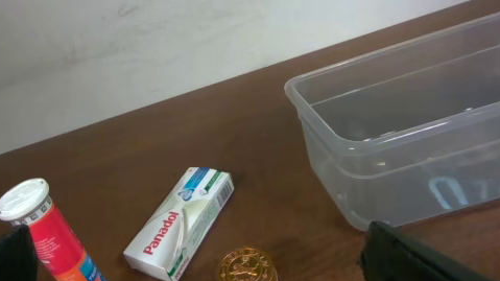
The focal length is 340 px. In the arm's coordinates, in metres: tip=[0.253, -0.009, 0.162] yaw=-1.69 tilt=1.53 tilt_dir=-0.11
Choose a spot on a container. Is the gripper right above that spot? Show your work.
Container: pixel (415, 111)
Where the gripper would land: below the image
Offset right in the image ≈ 0.193 m
Offset up in the image ≈ 0.251 m
Image right, in the arm's axes = (cos(yaw), sin(yaw)) = (cos(-1.69), sin(-1.69)) = (-0.119, -0.993)
Image up, in the arm's axes = (-sin(yaw), cos(yaw)) = (0.993, -0.119)
Move = offset right · image right + offset up · image up = 0.193 · (-0.119, -0.993) + 0.251 · (0.993, -0.119) = (0.226, -0.222) m
New position = tip + move = (0.253, -0.009) + (0.226, -0.222) = (0.479, -0.231) m
Distance to move = √(0.226² + (-0.222)²) = 0.317 m
Lined up (within 0.02 m)? 0.317 ≥ 0.02, so no
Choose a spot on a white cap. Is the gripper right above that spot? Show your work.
White cap: pixel (26, 195)
Where the gripper would land: below the image
Offset right in the image ≈ -0.118 m
Offset up in the image ≈ 0.089 m
Image right, in the arm's axes = (cos(yaw), sin(yaw)) = (cos(-1.69), sin(-1.69)) = (-0.119, -0.993)
Image up, in the arm's axes = (-sin(yaw), cos(yaw)) = (0.993, -0.119)
Move = offset right · image right + offset up · image up = -0.118 · (-0.119, -0.993) + 0.089 · (0.993, -0.119) = (0.102, 0.107) m
New position = tip + move = (0.253, -0.009) + (0.102, 0.107) = (0.355, 0.098) m
Distance to move = √(0.102² + 0.107²) = 0.148 m
Lined up (within 0.02 m)? 0.148 ≥ 0.02, so no
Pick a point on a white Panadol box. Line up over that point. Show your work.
White Panadol box: pixel (161, 251)
Where the gripper would land: below the image
Offset right in the image ≈ -0.077 m
Offset up in the image ≈ 0.131 m
Image right, in the arm's axes = (cos(yaw), sin(yaw)) = (cos(-1.69), sin(-1.69)) = (-0.119, -0.993)
Image up, in the arm's axes = (-sin(yaw), cos(yaw)) = (0.993, -0.119)
Move = offset right · image right + offset up · image up = -0.077 · (-0.119, -0.993) + 0.131 · (0.993, -0.119) = (0.139, 0.061) m
New position = tip + move = (0.253, -0.009) + (0.139, 0.061) = (0.392, 0.052) m
Distance to move = √(0.139² + 0.061²) = 0.152 m
Lined up before moving (within 0.02 m)? 0.152 ≥ 0.02, so no
